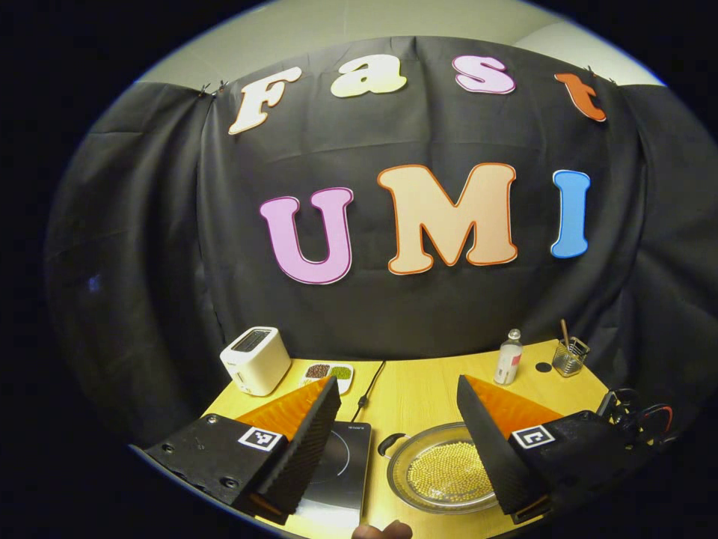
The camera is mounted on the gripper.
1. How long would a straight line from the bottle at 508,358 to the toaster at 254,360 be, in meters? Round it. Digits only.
0.65
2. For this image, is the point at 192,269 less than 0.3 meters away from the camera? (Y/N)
N
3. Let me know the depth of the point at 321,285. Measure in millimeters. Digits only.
673
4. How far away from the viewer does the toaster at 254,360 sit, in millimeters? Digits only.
555
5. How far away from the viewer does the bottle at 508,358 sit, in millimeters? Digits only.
454
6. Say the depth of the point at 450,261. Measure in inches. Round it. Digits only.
22
